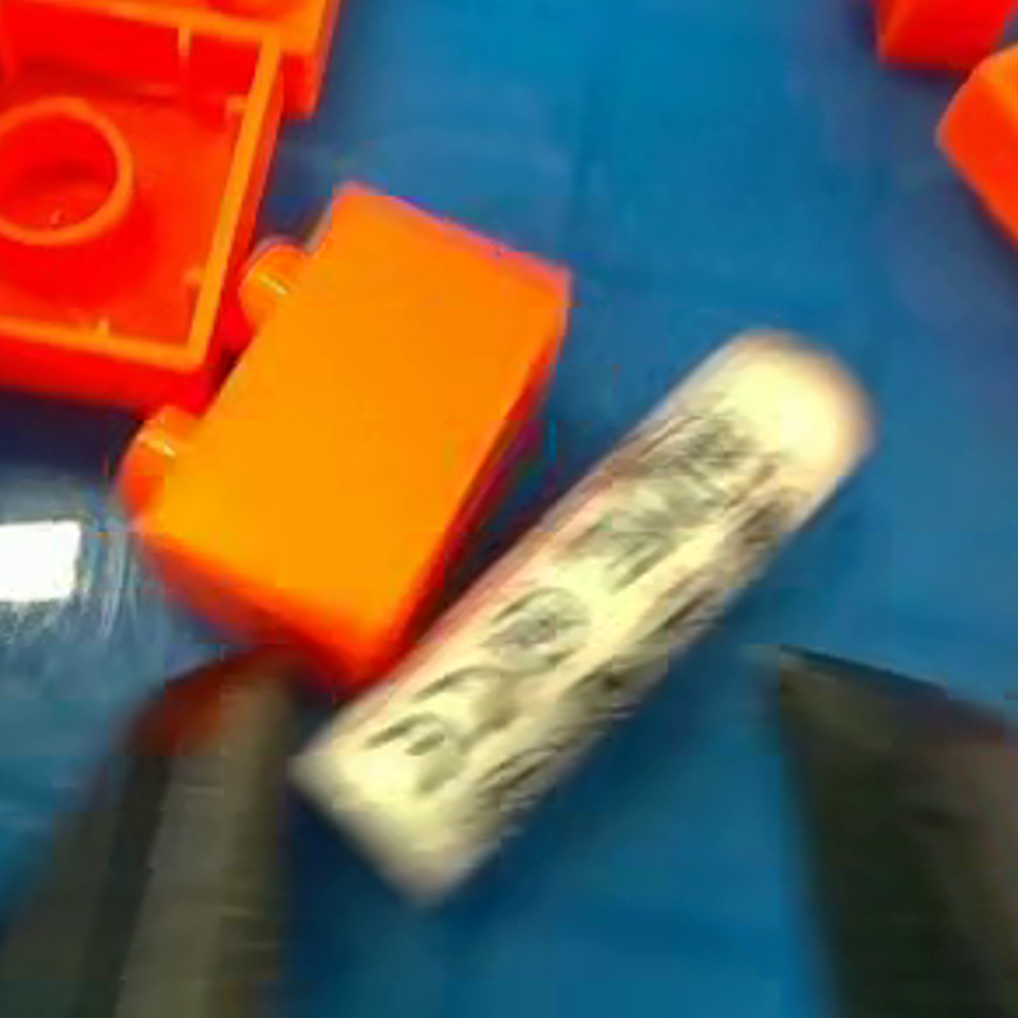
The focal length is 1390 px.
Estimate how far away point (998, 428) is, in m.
0.123
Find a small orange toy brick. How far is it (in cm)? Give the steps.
Pixel: (306, 509)
Endpoints: (224, 624), (447, 224)
Size in the image = sqrt((447 - 224)^2 + (624 - 224)^2) = 458 px
True size ≈ 3.5 cm
Depth = focal length * true size / size in the image = 1390 * 3.5 / 458 = 10.6 cm
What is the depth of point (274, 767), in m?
0.097
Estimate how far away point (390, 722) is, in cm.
9.9
